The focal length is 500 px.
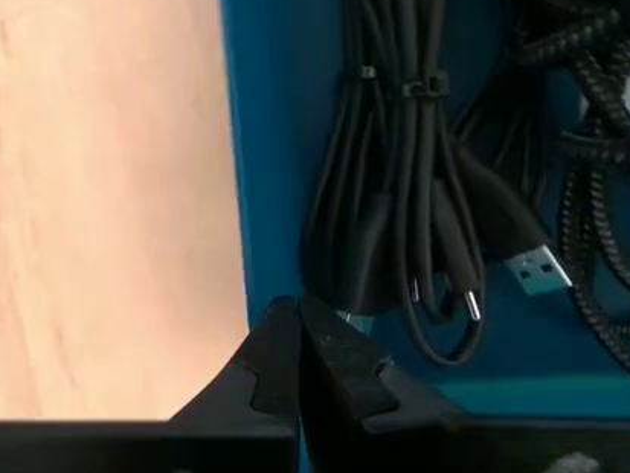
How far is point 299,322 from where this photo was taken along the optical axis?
9.0 cm

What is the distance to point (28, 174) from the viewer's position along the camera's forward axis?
17.3cm

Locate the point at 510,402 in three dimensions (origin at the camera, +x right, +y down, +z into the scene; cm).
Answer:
(5.9, 5.1, 16.2)

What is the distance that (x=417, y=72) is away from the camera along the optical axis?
0.456 ft

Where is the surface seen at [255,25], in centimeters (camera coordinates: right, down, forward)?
(-1.7, -5.8, 13.4)

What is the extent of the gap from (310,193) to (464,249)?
0.159ft

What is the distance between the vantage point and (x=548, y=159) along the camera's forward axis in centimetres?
15.6

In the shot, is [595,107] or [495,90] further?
[495,90]

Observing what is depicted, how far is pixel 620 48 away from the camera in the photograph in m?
0.129

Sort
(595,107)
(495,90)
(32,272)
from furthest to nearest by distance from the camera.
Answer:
1. (32,272)
2. (495,90)
3. (595,107)

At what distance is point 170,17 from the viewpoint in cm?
16.8

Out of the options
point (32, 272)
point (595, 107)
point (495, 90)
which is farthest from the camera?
point (32, 272)

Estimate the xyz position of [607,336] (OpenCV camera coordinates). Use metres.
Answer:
(0.080, 0.028, 0.148)

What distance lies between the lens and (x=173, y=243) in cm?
17.2

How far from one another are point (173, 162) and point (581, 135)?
123 mm

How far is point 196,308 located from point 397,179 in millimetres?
83

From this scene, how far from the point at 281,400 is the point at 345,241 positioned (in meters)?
0.089

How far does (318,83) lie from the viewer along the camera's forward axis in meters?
0.159

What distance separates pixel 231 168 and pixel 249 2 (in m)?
0.056

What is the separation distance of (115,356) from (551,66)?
0.544ft

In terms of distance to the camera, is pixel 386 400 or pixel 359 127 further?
pixel 359 127

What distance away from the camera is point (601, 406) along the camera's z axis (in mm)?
161

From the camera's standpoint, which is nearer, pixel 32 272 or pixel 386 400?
pixel 386 400
